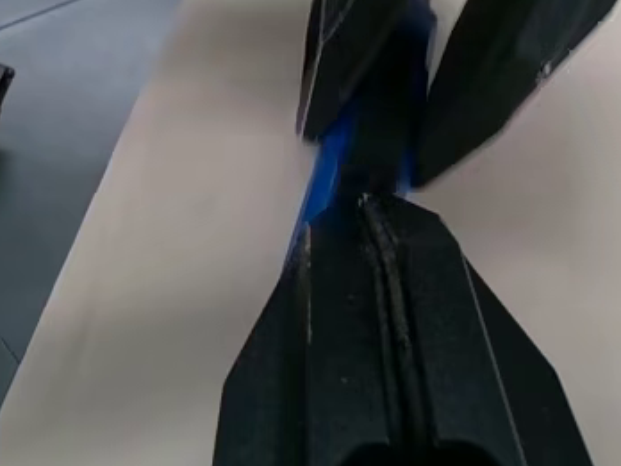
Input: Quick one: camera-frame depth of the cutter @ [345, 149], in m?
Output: 0.102 metres.
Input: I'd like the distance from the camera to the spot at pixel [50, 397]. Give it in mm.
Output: 91 millimetres.
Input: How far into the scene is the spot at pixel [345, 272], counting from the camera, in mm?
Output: 73 millimetres.
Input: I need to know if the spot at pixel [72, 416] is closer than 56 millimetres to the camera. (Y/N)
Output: N.
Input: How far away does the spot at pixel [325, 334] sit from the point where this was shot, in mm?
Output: 65 millimetres.
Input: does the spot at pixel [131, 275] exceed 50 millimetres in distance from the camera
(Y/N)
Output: Y.
